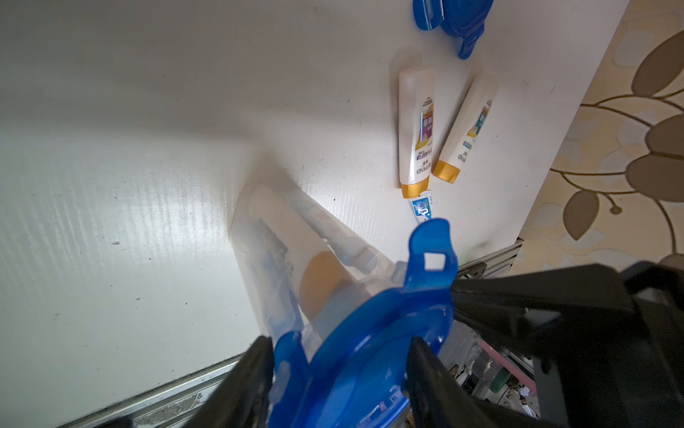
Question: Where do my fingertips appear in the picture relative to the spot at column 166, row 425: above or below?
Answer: Above.

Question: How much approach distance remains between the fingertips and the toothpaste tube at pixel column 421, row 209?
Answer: Around 0.210 metres.

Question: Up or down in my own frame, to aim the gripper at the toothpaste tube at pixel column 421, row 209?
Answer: Down.

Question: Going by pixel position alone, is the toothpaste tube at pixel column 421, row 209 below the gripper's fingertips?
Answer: No.

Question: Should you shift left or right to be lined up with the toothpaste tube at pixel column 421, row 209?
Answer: Right.

